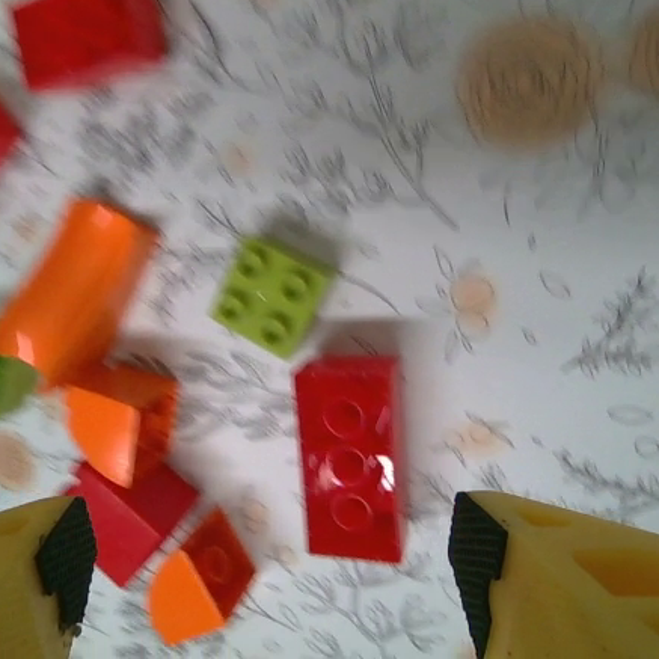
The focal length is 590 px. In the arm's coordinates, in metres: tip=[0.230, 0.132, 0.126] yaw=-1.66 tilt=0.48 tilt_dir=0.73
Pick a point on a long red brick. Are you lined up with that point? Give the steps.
Long red brick: pixel (347, 456)
Spot straight below the gripper: (377, 379)
Gap right in the image ≈ -0.010 m
Gap up in the image ≈ -0.026 m
Image right, in the arm's axes = (cos(yaw), sin(yaw)) = (cos(-1.66), sin(-1.66)) = (-0.089, -0.996)
Image up, in the arm's axes = (-sin(yaw), cos(yaw)) = (0.996, -0.089)
Move = gap right × image right + gap up × image up = -0.010 × (-0.089, -0.996) + (-0.026) × (0.996, -0.089) = (-0.025, 0.012) m
Target = tip + move = (0.230, 0.132) + (-0.025, 0.012) = (0.205, 0.144) m
Distance to move = √((-0.025)² + 0.012²) = 0.028 m
Lined up (within 0.02 m)? 0.028 ≥ 0.02, so no
